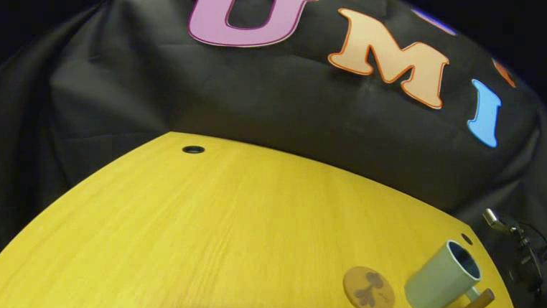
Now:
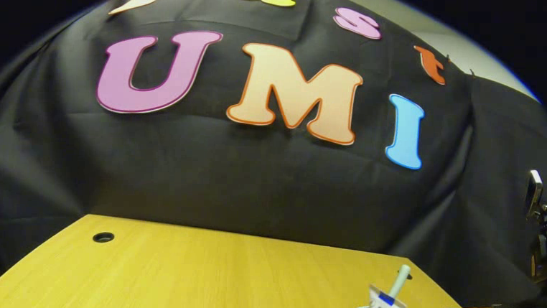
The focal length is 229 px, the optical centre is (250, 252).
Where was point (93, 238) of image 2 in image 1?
[182, 150]
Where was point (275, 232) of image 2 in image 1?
[361, 172]
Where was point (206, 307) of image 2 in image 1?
[306, 220]
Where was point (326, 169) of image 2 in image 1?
[415, 123]
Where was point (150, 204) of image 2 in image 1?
[242, 128]
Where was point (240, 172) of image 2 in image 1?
[337, 109]
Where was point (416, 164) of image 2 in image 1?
[493, 143]
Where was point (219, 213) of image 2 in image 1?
[311, 144]
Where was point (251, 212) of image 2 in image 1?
[342, 148]
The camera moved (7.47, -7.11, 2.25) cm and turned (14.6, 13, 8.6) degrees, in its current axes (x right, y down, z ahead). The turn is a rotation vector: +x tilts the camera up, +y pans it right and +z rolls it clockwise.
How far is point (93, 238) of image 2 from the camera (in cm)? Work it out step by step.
In image 1: (182, 150)
Lens distortion: too large to triangulate
Depth by eye ≈ 45.7 cm
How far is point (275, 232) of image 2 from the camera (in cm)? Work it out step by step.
In image 1: (361, 172)
Lens distortion: too large to triangulate
Depth by eye ≈ 65.3 cm
